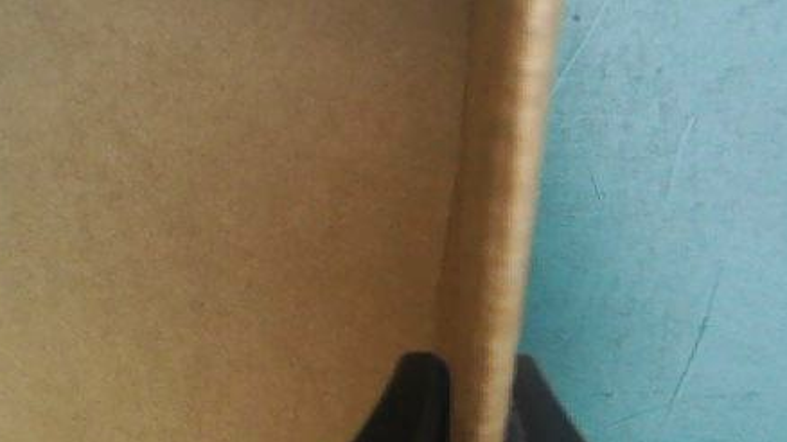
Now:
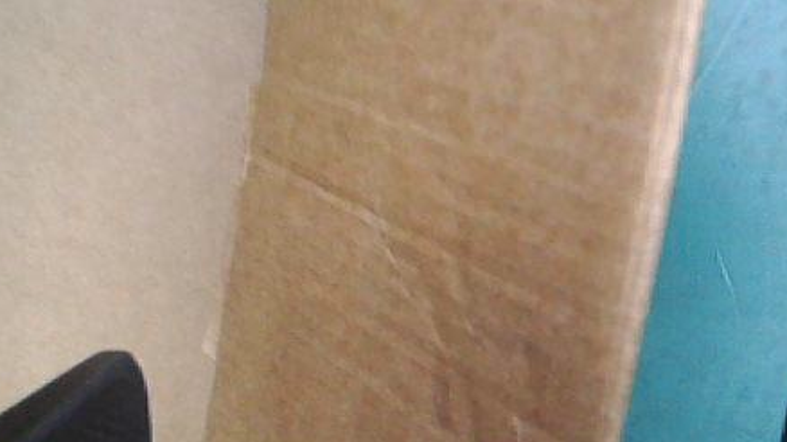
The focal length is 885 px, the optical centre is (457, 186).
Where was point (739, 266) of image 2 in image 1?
[611, 187]
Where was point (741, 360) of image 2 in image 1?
[616, 259]
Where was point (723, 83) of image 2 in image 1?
[595, 53]
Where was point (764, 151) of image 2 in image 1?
[625, 101]
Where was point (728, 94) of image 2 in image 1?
[599, 60]
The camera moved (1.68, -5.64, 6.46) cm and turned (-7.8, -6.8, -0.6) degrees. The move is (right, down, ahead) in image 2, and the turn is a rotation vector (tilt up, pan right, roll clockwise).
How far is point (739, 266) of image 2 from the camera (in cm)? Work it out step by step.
In image 1: (611, 187)
Lens distortion: small
Corrected for the turn = (611, 187) rotated by (7.8, 6.8, 0.6) degrees = (725, 66)
Disparity in y = 66 - 266 = -200 px
Pixels from centre = 66 - 186 = -120 px
Depth = (focal length · move down - pixels from centre · move ahead) / disparity = (885 · (-5.64) - (-120) · 6.46) / (-200) = (-4991.4 - (-775.2)) / (-200) = -4216.2 / (-200) = 21.1 cm
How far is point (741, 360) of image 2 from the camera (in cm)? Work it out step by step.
In image 1: (616, 259)
Lens distortion: small
Corrected for the turn = (616, 259) rotated by (7.8, 6.8, 0.6) degrees = (727, 141)
Disparity in y = 141 - 360 = -219 px
Pixels from centre = 141 - 186 = -45 px
Depth = (focal length · move down - pixels from centre · move ahead) / disparity = (885 · (-5.64) - (-45) · 6.46) / (-219) = (-4991.4 - (-290.7)) / (-219) = -4700.7 / (-219) = 21.5 cm
